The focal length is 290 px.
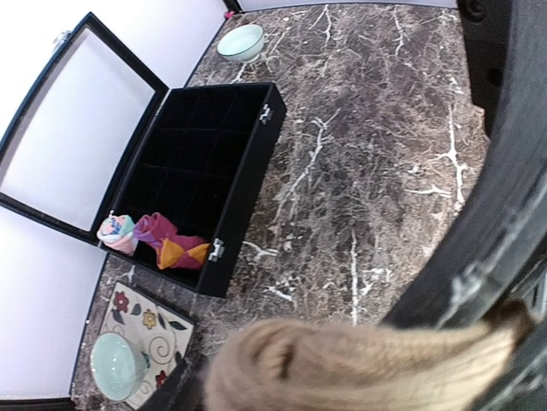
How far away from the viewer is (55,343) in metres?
0.474

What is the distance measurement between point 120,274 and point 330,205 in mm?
425

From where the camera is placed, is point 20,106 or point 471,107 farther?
point 471,107

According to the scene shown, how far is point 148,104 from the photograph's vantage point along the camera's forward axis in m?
0.554

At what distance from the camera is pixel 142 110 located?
557mm

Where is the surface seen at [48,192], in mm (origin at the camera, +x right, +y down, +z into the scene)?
(-384, -25, 418)

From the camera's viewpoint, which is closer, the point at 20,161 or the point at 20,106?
the point at 20,106

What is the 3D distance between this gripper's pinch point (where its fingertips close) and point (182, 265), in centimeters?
34.2

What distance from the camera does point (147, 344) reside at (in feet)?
1.451

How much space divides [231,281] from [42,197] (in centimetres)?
36.2

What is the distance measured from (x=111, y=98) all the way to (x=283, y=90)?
0.341 m

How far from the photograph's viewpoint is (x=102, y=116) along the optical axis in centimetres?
48.7

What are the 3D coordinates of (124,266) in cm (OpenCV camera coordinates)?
(-28.4, 12.0, 53.3)

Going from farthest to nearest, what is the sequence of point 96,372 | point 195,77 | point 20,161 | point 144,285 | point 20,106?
point 195,77
point 144,285
point 96,372
point 20,161
point 20,106

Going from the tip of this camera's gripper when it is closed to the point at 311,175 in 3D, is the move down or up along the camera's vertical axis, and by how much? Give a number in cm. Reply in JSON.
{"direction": "up", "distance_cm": 10.2}

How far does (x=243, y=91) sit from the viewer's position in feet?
1.601

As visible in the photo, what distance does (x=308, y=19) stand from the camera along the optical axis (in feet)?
2.014

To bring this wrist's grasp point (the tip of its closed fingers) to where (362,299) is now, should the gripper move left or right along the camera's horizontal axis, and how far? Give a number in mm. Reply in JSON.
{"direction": "right", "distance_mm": 126}

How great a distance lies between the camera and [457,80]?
418 millimetres

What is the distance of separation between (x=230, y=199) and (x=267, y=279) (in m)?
0.129

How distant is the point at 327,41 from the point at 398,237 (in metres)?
0.445

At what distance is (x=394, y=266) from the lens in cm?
36.3

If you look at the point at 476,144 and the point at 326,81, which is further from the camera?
the point at 326,81

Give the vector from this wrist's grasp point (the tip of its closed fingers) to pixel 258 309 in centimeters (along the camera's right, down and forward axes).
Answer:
(-1.4, 9.5, 31.8)

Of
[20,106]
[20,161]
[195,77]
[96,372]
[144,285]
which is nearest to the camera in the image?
[20,106]

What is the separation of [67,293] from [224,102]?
50.6 centimetres

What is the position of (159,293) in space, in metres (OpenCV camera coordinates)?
(-0.189, 0.153, 0.480)
